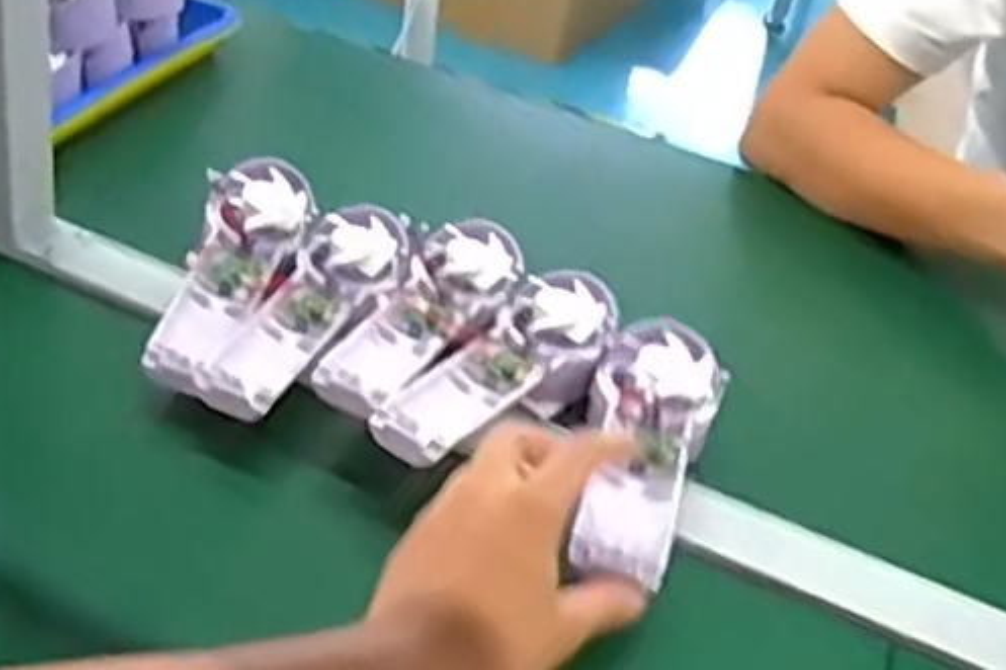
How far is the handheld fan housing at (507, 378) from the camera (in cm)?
65.6
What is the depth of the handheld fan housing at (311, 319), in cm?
68.4
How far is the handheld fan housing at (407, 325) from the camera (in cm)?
68.9
